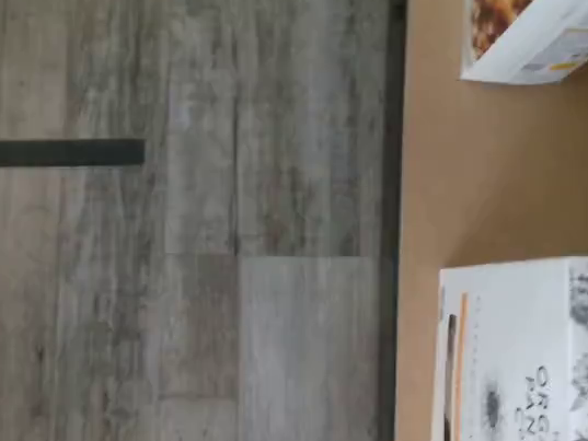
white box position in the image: [527, 372]
